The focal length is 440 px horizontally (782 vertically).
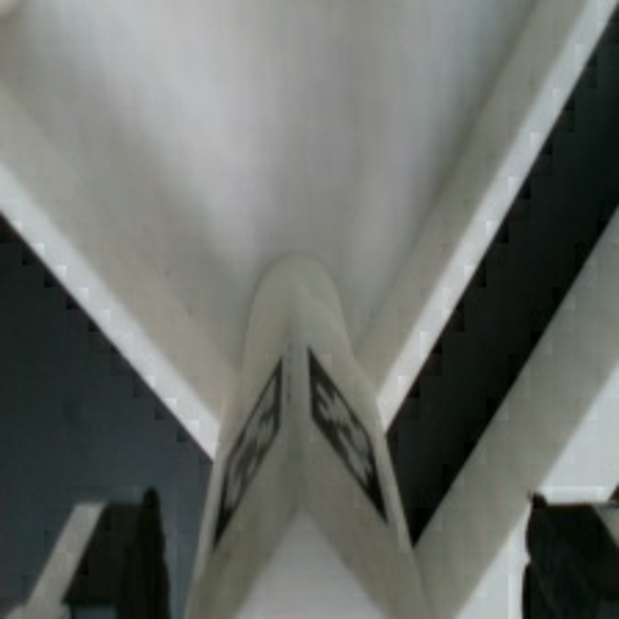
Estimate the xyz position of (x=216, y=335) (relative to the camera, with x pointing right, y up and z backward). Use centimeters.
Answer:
(-3.4, -0.6, -15.1)

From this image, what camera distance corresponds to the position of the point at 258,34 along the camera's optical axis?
0.442 feet

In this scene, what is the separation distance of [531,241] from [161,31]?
131mm

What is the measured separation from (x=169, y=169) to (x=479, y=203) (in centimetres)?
9.5

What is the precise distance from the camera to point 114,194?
14.0 cm

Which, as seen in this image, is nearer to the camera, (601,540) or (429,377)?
(601,540)

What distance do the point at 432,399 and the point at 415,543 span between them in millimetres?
36

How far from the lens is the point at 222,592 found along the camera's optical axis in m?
0.069

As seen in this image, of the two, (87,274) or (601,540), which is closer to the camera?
(601,540)

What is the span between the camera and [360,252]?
15.0 cm

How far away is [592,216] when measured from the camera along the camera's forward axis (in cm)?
15.7

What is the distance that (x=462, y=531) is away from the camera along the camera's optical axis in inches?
6.24

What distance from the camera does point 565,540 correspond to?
0.235 ft

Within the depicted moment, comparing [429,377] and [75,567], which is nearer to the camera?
[75,567]

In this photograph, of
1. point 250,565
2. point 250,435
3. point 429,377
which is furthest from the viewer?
point 429,377

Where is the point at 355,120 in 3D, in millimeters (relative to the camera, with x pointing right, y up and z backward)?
(13, 34, -142)

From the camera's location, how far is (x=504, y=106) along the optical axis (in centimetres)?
13.5

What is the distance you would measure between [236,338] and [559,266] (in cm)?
11.7

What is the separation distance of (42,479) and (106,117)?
0.258 ft

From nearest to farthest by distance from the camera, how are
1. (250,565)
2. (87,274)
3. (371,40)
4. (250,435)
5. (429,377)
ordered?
(250,565)
(250,435)
(87,274)
(371,40)
(429,377)

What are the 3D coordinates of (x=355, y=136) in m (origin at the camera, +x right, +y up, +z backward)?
(0.013, 0.031, -0.143)

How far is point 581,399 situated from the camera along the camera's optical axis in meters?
0.141
